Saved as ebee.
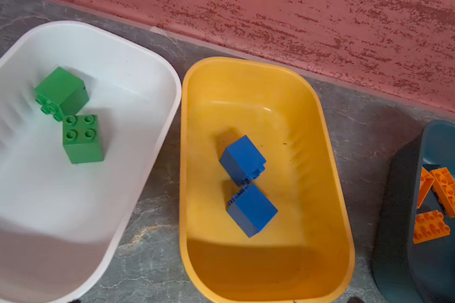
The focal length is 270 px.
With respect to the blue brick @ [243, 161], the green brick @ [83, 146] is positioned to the left in the frame.
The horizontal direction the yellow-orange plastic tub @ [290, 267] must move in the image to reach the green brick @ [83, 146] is left.
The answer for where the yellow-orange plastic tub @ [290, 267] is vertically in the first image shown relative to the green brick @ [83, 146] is down.
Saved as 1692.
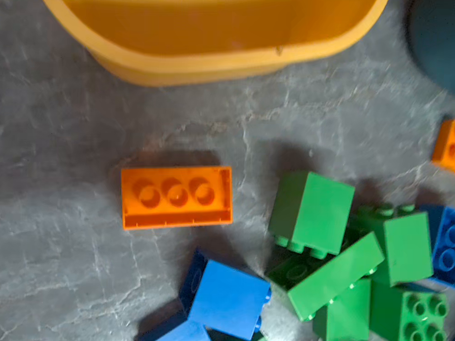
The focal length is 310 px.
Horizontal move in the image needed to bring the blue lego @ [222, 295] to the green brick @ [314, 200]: right.
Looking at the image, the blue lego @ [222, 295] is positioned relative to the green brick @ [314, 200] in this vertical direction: down.
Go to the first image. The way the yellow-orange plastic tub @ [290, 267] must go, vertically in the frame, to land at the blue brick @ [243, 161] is up.
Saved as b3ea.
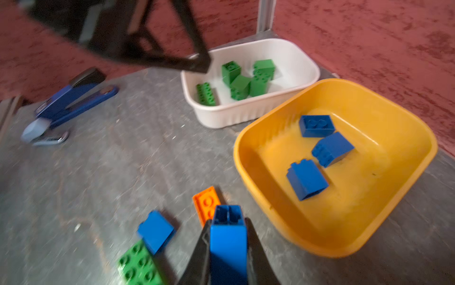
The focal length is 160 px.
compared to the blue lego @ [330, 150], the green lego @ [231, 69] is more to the left in this shot.
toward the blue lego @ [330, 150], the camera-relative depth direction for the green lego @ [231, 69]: closer
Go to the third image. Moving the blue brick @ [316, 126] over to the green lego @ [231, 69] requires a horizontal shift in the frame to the left.
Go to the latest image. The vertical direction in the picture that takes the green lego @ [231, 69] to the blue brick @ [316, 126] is down.
